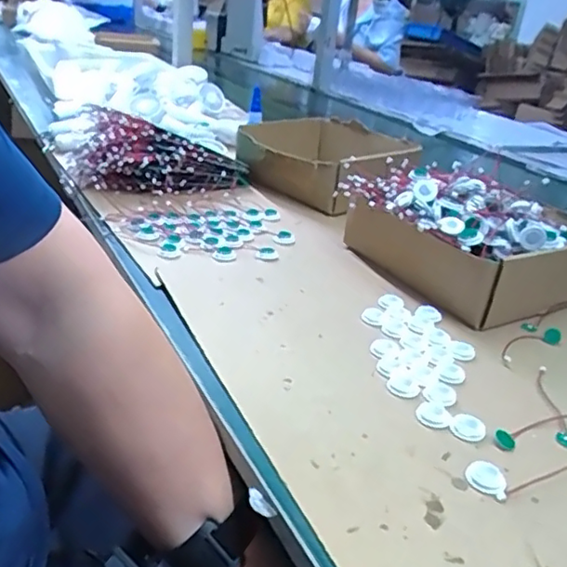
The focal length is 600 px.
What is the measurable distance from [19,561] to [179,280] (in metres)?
0.27

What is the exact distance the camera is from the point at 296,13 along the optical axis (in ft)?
8.95

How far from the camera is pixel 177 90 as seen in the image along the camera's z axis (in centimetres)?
112.0

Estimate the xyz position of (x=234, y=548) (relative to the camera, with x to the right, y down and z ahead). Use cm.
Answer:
(-3.0, 16.2, 36.8)

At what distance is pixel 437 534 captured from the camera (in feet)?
1.06

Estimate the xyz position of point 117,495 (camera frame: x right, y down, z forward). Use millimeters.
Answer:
(-104, 134, 378)

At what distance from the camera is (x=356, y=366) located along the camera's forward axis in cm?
46.4

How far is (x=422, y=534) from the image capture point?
12.77 inches

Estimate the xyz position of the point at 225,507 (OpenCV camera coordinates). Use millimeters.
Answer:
(-36, 138, 370)

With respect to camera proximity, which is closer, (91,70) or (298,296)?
(298,296)

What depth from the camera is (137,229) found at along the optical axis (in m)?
0.65

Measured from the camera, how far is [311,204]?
0.78 meters

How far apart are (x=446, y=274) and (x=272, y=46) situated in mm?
1935

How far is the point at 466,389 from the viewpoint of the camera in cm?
44.8

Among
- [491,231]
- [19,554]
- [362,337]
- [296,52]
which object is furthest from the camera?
[296,52]

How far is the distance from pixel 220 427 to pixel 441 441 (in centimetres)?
14.4

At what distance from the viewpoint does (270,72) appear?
2149mm

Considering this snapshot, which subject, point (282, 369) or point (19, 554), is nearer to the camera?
point (19, 554)

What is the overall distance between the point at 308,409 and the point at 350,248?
0.944ft

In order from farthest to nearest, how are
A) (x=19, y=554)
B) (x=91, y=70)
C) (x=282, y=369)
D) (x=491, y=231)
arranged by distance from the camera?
(x=91, y=70) → (x=491, y=231) → (x=282, y=369) → (x=19, y=554)

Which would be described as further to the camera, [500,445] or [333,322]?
[333,322]

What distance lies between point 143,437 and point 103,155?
470 millimetres

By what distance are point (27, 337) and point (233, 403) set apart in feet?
0.45
